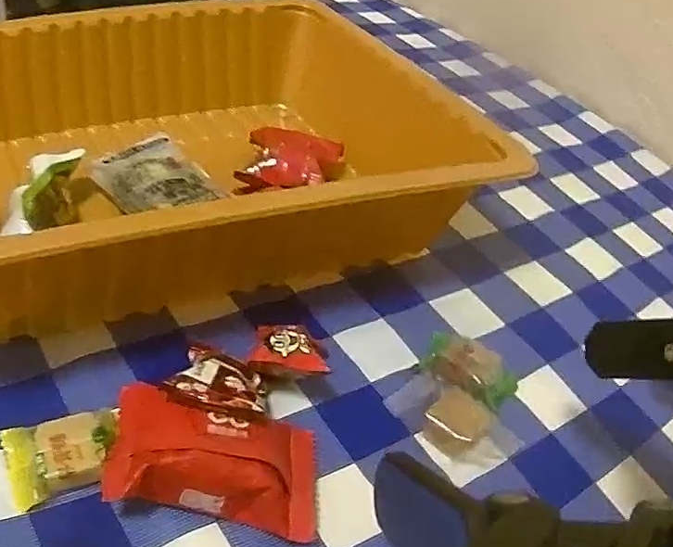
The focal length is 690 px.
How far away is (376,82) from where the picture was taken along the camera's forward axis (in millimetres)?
370

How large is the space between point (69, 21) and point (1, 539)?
27.7cm

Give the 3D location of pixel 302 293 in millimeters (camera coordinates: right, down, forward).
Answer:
(-15, 8, 299)

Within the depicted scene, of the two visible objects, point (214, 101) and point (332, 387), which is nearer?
point (332, 387)

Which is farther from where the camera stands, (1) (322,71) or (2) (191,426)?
(1) (322,71)

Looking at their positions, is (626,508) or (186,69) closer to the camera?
(626,508)

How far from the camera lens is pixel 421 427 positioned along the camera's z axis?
9.99 inches

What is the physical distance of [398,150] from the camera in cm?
36.3

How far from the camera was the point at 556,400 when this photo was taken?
28.1cm

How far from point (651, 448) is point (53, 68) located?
1.161 ft

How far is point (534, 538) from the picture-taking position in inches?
3.40

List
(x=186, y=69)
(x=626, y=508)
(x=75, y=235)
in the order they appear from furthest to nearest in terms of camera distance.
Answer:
(x=186, y=69)
(x=626, y=508)
(x=75, y=235)

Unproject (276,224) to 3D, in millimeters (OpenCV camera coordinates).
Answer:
(-22, -18, 259)

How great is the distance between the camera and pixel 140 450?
19.9 centimetres

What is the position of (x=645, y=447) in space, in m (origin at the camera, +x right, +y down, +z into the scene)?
(0.136, 0.071, 0.270)

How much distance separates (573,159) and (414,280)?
214 mm

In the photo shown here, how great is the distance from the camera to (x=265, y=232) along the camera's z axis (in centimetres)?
26.1

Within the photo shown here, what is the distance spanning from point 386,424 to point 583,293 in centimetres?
15.1

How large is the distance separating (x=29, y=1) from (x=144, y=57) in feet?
0.767

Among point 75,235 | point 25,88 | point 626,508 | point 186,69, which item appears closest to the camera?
point 75,235

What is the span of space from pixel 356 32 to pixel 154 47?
0.118m

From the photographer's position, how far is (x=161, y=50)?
0.377 meters

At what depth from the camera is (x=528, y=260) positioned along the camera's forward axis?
0.356 m
